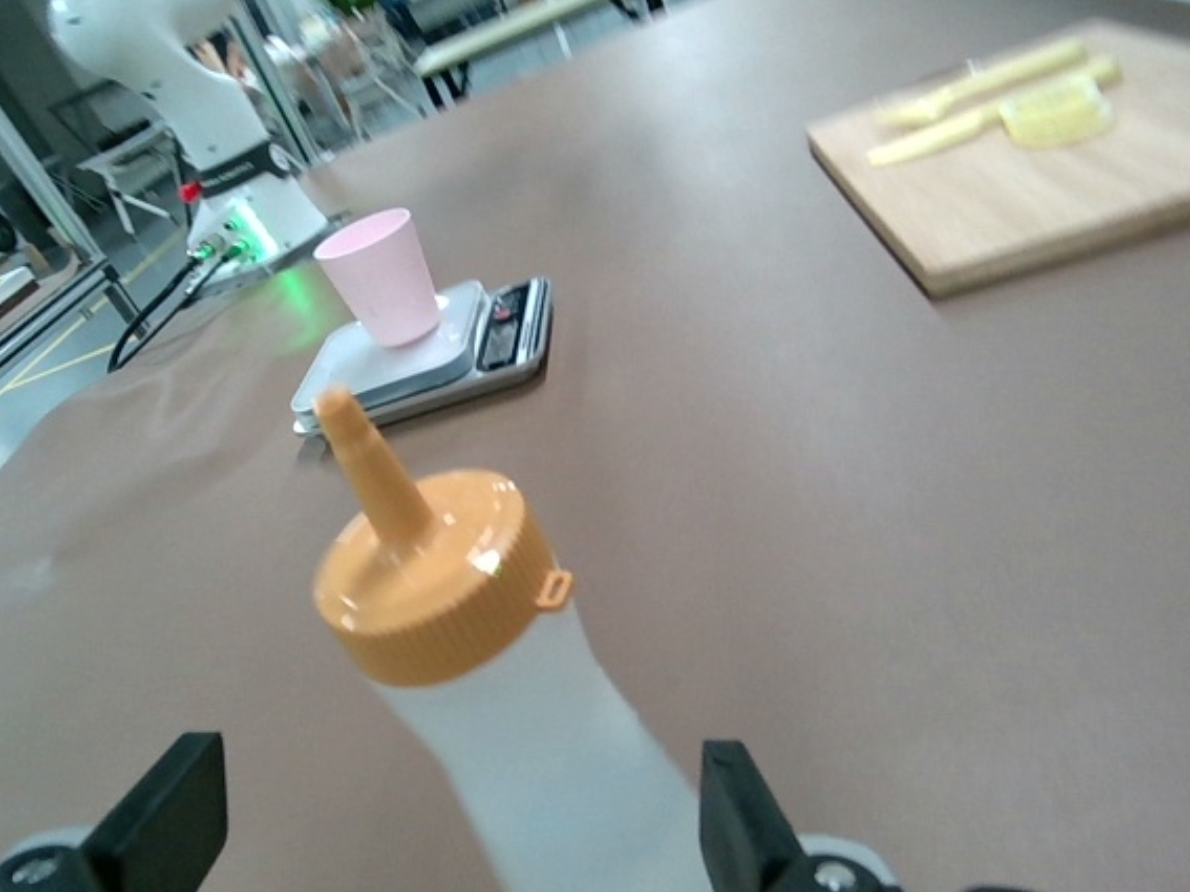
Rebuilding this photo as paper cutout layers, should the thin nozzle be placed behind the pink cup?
No
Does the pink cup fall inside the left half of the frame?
Yes
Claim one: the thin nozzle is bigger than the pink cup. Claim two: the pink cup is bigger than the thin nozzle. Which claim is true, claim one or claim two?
Claim two
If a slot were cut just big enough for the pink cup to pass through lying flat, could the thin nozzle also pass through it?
Yes
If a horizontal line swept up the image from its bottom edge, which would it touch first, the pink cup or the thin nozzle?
The thin nozzle
